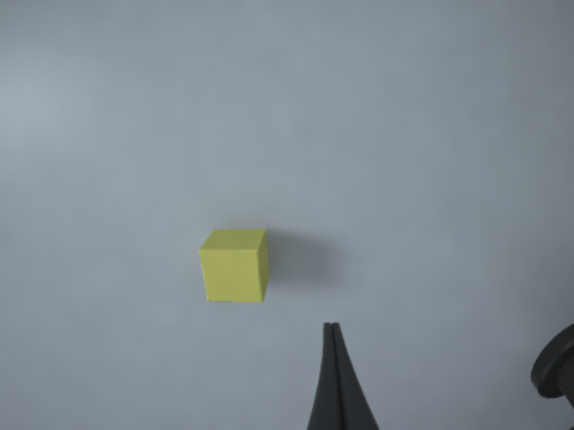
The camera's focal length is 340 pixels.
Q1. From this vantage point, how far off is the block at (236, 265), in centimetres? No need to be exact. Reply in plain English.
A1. In camera coordinates, the block at (236, 265) has a depth of 19 centimetres.

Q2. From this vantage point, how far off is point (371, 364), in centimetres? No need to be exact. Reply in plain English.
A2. In camera coordinates, point (371, 364) has a depth of 25 centimetres.

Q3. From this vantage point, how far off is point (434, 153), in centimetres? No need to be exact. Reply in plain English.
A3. In camera coordinates, point (434, 153) has a depth of 19 centimetres.

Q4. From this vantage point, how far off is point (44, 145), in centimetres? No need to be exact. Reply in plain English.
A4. In camera coordinates, point (44, 145) has a depth of 21 centimetres.

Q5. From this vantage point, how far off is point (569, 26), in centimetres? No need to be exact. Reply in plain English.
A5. In camera coordinates, point (569, 26) has a depth of 15 centimetres.

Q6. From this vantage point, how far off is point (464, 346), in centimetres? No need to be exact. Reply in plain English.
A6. In camera coordinates, point (464, 346) has a depth of 24 centimetres.

